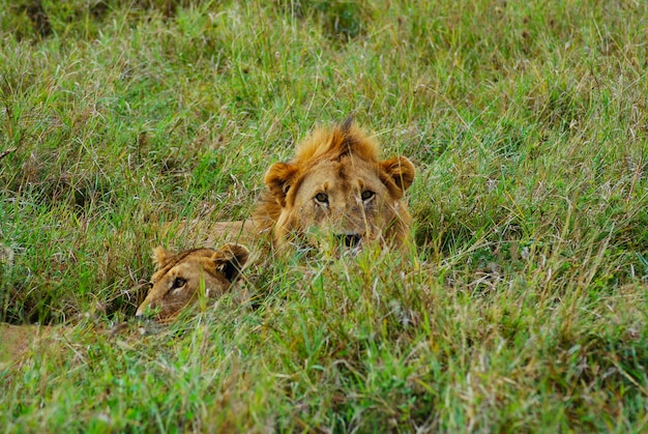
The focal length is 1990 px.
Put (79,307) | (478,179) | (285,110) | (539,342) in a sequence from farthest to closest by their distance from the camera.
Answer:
1. (285,110)
2. (478,179)
3. (79,307)
4. (539,342)

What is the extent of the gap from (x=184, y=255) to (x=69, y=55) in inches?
221

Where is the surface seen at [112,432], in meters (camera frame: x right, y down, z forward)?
(-0.76, 0.78, 7.16)

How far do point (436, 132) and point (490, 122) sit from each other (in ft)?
1.28

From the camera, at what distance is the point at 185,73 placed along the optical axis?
53.0 feet

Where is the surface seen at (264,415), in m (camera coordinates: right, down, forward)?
(-0.22, 0.73, 7.28)

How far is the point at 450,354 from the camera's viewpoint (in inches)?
312

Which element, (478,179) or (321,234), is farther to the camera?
(478,179)

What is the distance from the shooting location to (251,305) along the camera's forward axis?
31.6 feet

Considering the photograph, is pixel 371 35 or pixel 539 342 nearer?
pixel 539 342

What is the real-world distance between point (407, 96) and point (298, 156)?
3.08 metres

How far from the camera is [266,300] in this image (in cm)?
984

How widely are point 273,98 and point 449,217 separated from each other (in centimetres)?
363

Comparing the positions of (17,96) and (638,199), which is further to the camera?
(17,96)

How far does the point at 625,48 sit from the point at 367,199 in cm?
436

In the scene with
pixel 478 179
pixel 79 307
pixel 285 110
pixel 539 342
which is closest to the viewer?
pixel 539 342

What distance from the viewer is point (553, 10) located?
639 inches

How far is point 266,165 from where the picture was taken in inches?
530

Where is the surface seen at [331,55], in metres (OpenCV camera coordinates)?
(0.06, -1.32, 16.25)

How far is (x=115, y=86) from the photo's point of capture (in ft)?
49.9

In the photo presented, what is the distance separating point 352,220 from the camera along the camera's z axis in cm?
1046

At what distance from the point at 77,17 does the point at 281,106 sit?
154 inches

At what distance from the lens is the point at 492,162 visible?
12.8 metres
